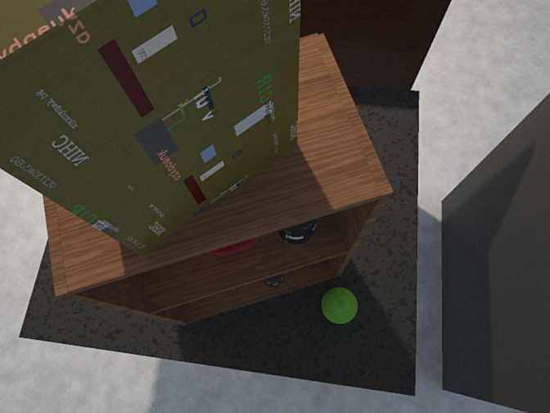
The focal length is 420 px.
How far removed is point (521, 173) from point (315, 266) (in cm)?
64.3

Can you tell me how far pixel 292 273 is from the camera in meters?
0.929

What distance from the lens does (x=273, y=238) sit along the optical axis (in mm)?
690

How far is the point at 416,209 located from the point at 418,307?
820 millimetres

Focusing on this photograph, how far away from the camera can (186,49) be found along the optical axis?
0.238 metres

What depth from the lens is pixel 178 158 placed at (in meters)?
0.324

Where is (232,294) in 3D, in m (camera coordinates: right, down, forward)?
(-0.094, 0.193, 0.919)

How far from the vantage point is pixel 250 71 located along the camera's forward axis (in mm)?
296

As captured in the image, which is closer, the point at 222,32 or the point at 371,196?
the point at 222,32

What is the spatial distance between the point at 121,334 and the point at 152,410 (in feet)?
2.740

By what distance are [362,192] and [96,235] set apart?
0.283 metres

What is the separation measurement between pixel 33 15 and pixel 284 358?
822 mm

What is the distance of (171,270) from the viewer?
0.680 m

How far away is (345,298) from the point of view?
0.855 meters

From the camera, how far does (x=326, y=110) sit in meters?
0.470

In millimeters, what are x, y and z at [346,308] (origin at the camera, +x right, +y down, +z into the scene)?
(143, 204, 848)

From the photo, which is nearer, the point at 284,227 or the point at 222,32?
the point at 222,32

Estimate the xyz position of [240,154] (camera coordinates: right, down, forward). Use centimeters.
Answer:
(-3.2, -4.8, 38.9)

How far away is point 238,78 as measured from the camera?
0.293m

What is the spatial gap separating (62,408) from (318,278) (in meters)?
1.293
